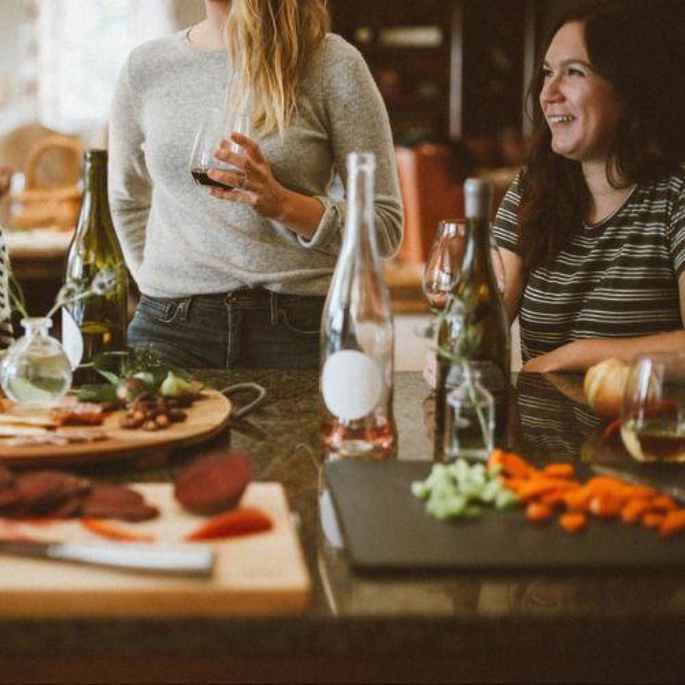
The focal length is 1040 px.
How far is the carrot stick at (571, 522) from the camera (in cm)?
86.0
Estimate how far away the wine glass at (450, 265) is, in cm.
141.9
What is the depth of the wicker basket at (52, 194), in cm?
402.3
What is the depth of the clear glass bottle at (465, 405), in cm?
104.0
